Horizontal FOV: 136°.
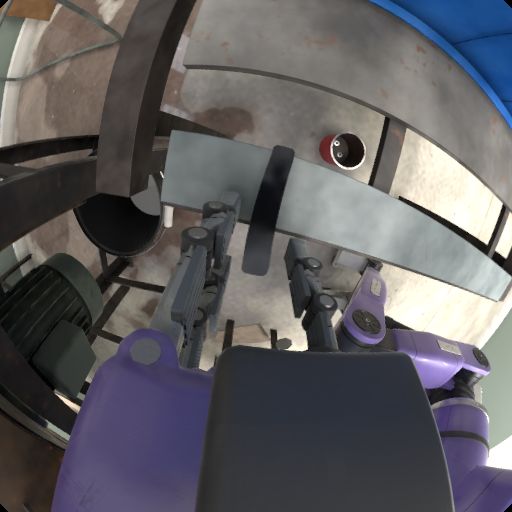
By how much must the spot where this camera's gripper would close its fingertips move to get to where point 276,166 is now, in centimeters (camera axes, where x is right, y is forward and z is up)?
(1.1, -1.1, 6.4)

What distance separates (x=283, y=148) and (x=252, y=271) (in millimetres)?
103

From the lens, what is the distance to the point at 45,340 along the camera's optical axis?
0.179 meters

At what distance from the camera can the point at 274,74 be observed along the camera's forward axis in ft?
0.374

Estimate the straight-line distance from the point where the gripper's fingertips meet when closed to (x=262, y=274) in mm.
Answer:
35

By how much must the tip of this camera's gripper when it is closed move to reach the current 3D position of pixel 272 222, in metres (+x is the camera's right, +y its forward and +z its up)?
(0.009, 0.009, 0.026)

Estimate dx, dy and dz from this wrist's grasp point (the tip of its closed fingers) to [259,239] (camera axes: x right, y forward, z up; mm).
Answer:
(-1, 16, 14)

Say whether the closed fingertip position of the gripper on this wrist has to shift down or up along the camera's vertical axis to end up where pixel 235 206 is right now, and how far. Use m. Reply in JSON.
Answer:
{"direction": "up", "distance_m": 0.030}

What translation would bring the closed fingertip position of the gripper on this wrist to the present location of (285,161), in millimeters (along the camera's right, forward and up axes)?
(18, -13, 67)

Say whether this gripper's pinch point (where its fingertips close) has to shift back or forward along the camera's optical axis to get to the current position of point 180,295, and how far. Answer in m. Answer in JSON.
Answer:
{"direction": "back", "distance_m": 0.094}

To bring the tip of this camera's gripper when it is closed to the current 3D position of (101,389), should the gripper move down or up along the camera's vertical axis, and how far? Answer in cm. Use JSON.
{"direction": "down", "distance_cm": 2.6}

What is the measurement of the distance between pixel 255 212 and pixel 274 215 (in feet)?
0.048

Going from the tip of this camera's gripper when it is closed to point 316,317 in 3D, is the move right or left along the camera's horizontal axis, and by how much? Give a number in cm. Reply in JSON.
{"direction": "right", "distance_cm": 2.8}

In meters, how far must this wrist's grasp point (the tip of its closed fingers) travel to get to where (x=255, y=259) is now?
0.025

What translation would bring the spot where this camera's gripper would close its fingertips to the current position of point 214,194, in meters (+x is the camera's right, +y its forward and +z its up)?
(-0.035, 0.001, 0.047)

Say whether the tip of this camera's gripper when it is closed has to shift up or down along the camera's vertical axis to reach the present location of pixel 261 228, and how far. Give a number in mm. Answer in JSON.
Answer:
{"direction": "up", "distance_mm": 22}

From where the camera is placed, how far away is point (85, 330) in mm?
279

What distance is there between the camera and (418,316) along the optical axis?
94.4cm

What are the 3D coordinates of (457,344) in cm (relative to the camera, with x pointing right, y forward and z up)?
(50.0, 33.3, -22.0)
